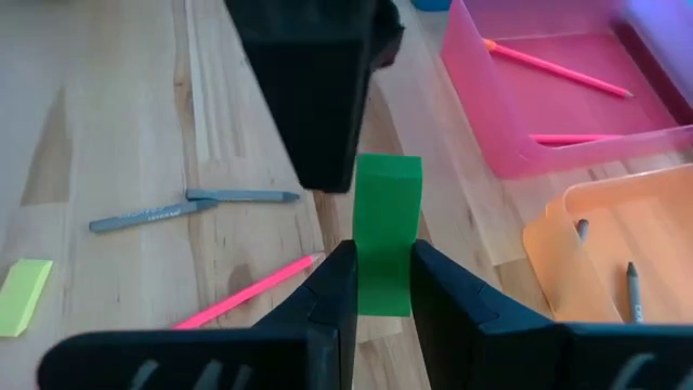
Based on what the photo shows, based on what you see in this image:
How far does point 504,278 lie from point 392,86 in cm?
20.8

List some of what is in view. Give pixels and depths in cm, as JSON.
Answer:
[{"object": "green eraser", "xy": [387, 234], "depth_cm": 10.0}]

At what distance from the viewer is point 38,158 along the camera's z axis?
27.1cm

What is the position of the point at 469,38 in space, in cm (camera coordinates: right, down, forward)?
(10.4, -14.1, 31.4)

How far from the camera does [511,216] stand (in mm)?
312

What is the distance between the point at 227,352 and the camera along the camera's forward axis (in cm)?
3.5

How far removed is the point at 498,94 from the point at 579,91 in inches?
6.74

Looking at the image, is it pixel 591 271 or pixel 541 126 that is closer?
pixel 591 271

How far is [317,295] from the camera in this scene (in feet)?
0.231

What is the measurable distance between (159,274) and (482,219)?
0.261 m

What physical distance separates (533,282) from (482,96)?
0.166 m

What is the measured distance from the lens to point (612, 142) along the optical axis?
0.991 ft

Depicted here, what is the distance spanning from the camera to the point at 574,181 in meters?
0.336

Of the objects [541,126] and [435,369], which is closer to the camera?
[435,369]

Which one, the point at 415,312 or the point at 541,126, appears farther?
the point at 541,126

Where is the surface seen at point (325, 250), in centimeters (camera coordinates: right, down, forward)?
(-2.2, 4.3, 27.5)

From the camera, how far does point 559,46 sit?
0.412 meters

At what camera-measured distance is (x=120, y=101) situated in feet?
0.990
